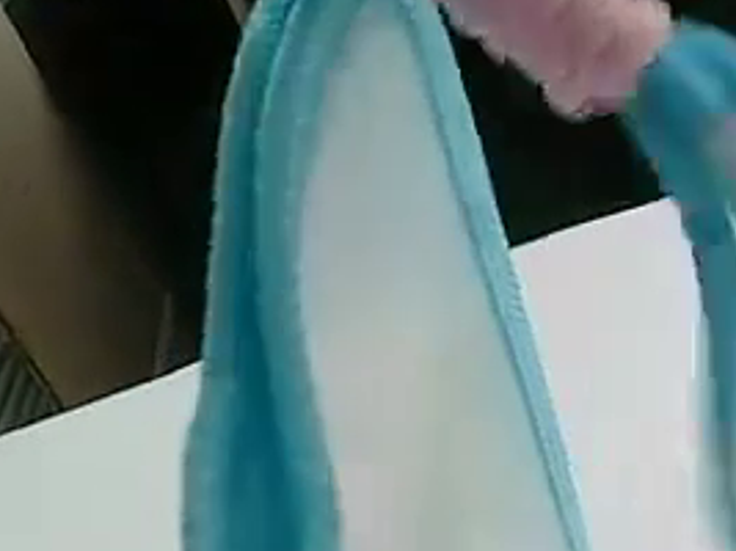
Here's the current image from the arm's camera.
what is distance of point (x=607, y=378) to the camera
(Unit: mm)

roughly 437 mm

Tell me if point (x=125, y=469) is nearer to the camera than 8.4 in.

no

